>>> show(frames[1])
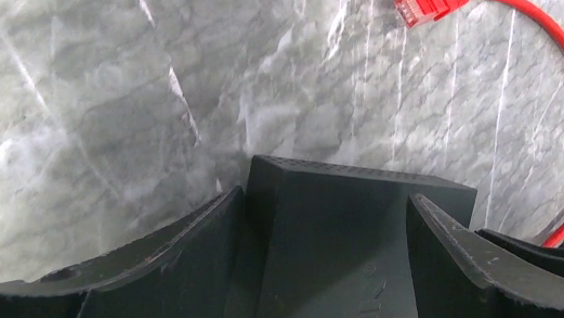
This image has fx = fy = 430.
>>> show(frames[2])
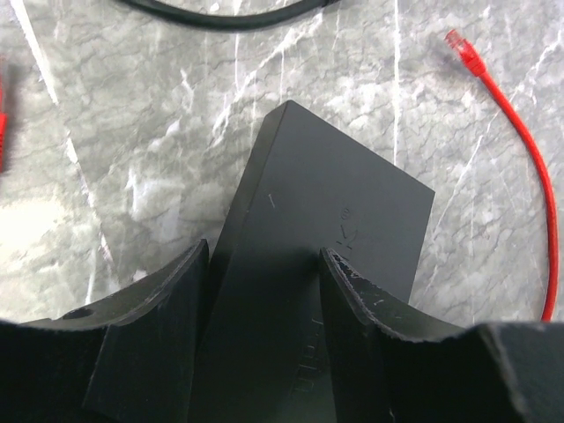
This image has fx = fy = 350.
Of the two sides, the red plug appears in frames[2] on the right.
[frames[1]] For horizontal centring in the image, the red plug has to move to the left.
